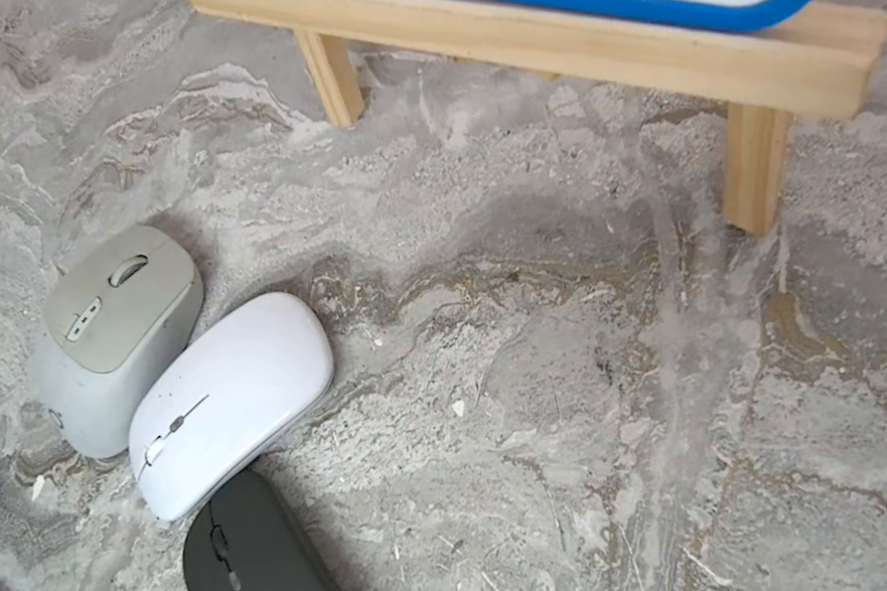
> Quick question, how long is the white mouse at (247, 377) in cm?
11.0 cm
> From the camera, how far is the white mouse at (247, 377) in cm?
28.8 cm
